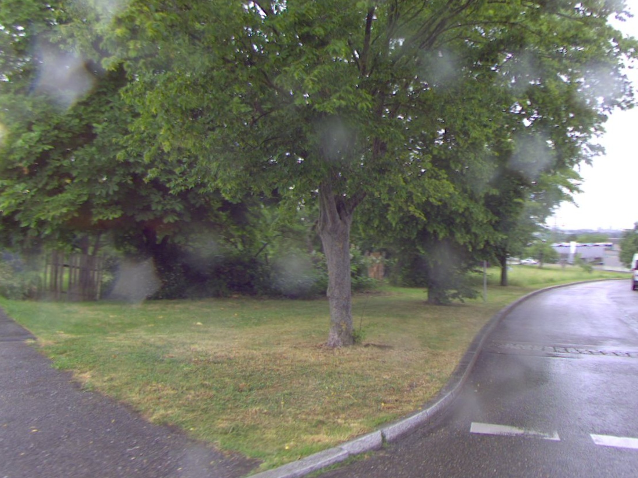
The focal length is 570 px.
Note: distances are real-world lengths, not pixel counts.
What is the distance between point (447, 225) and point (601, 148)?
5.44 metres

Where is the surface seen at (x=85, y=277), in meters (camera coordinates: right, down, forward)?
(-6.06, 0.96, 15.28)

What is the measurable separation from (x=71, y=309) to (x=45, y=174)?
3.83 metres

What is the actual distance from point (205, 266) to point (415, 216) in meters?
6.78

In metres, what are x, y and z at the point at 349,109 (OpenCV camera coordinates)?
(0.30, -1.22, 5.58)

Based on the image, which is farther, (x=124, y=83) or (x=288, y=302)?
(x=288, y=302)

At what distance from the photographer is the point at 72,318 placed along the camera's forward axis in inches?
354

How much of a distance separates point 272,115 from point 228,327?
11.6 ft

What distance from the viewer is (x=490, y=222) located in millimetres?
14019

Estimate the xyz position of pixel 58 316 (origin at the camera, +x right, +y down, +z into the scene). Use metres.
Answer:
(-3.92, 1.13, 8.89)

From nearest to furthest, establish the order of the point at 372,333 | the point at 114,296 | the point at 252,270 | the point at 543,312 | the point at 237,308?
1. the point at 372,333
2. the point at 237,308
3. the point at 114,296
4. the point at 543,312
5. the point at 252,270

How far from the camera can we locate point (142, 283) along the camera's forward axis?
15.2 m

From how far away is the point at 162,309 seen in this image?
11.4m

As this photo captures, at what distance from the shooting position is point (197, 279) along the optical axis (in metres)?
16.1

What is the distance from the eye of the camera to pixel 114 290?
14.5m

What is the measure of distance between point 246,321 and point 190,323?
102 centimetres

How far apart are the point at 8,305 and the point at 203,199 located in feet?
21.5

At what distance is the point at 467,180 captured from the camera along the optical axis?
12226 millimetres

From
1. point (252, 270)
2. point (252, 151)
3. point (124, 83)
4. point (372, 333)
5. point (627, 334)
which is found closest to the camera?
point (252, 151)

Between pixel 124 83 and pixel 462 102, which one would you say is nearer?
pixel 462 102

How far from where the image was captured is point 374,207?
11.8 meters

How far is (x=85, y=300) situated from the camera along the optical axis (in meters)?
12.1

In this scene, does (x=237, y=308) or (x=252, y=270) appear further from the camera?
(x=252, y=270)
